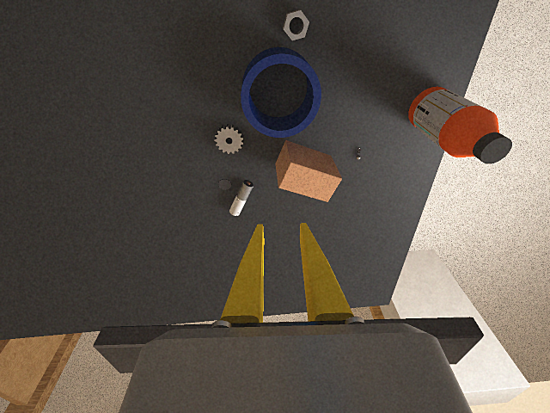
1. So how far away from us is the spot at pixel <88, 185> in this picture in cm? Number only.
42
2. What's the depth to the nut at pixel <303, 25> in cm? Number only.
30
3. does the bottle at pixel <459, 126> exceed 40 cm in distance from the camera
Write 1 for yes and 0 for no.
0
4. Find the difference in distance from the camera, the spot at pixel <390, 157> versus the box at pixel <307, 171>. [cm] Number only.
7
